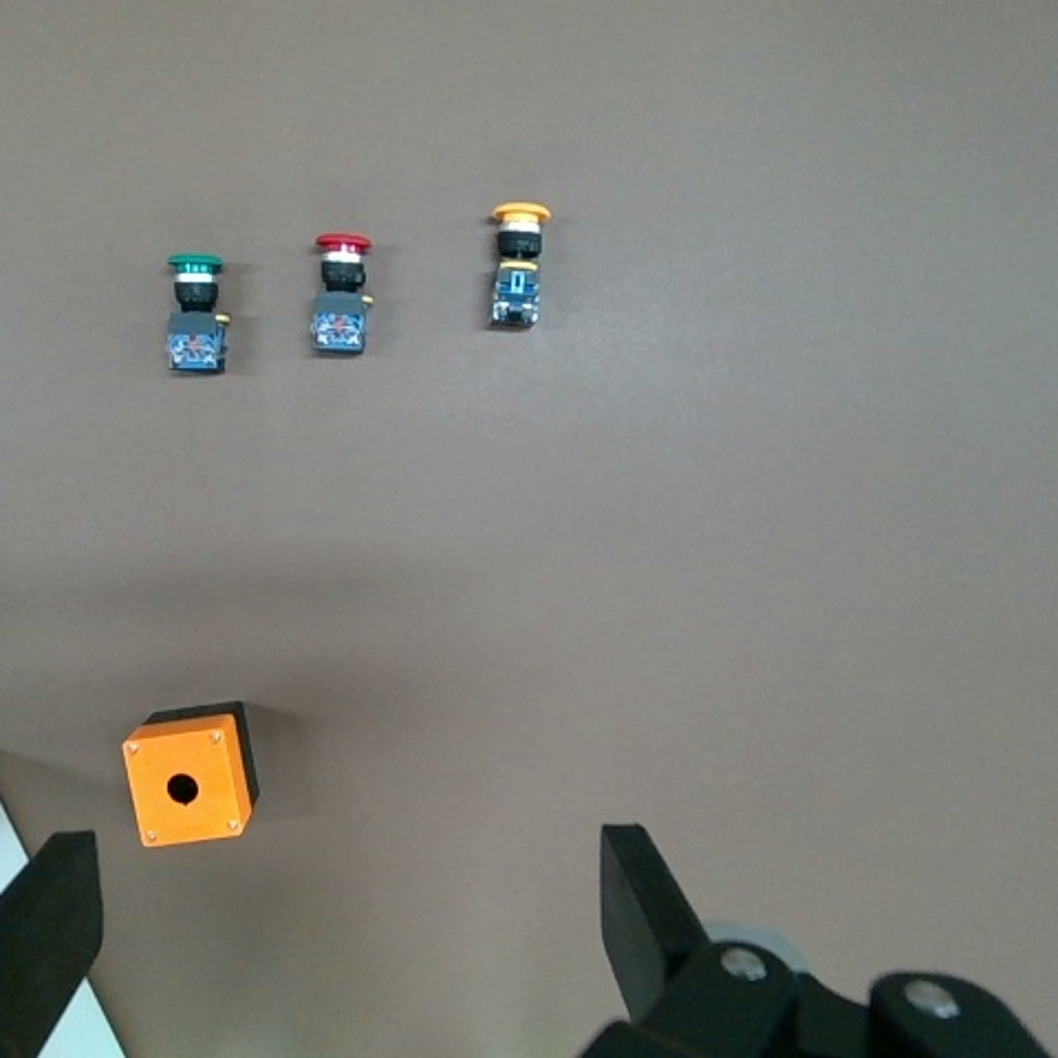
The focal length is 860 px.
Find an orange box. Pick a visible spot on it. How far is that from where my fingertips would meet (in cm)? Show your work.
Where the fingertips would meet: at (350, 842), depth: about 16.4 cm
Orange box: at (188, 759), depth: about 58.2 cm
Forward = object depth - fingertip depth = 58.2 - 16.4 = 41.8 cm
Right of the fingertips: about -13.8 cm
Down from the fingertips: about 9.5 cm
Distance = sqrt(forward^2 + right^2 + down^2) = sqrt(41.8^2 + (-13.8)^2 + 9.5^2) = 45.0 cm
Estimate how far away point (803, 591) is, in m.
0.620
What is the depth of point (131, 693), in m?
0.643
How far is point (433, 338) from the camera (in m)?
0.606
